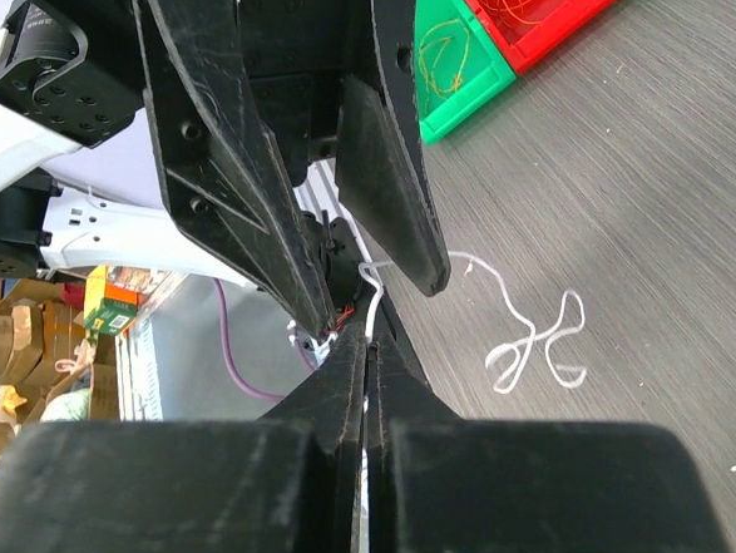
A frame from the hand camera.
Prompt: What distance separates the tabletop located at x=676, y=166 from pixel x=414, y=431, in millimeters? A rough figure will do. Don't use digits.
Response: four hundred seventy-six millimetres

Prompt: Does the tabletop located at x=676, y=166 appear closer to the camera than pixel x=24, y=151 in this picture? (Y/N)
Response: N

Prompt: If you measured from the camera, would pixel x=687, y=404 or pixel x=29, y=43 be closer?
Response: pixel x=29, y=43

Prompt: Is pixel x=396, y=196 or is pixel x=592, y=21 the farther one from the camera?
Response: pixel x=592, y=21

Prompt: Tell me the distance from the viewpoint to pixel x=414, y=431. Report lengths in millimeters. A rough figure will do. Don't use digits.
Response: thirty-six millimetres

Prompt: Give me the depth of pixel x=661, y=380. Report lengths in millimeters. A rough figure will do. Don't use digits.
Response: three hundred eighty-one millimetres

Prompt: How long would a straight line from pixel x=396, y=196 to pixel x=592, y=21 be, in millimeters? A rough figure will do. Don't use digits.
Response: four hundred seventy-one millimetres

